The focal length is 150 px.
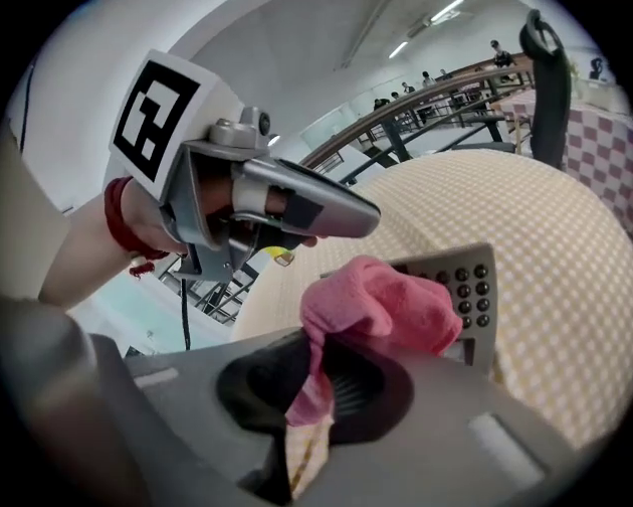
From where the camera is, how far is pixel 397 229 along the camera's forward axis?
312mm

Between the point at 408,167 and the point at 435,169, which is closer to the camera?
the point at 435,169

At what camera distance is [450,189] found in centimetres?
27.3

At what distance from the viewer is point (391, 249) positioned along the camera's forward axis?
11.38 inches

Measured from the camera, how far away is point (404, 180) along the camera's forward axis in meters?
0.439

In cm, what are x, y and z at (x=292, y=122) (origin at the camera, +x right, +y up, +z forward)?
(-96.0, 524.2, 490.9)

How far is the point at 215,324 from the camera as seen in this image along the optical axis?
140.8 cm

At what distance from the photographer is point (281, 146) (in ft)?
18.206

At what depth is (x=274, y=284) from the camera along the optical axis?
559 mm

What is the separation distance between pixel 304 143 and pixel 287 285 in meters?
7.430

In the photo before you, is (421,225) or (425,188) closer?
(421,225)

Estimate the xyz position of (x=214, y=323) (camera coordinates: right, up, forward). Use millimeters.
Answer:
(-1122, -768, 1405)

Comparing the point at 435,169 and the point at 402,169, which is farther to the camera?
the point at 402,169

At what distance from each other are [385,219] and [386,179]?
0.945 ft

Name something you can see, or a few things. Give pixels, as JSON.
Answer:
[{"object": "pink cloth", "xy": [384, 303]}]

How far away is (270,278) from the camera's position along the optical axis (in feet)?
2.036

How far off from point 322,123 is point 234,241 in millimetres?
8064

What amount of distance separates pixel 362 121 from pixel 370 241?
2.731 ft
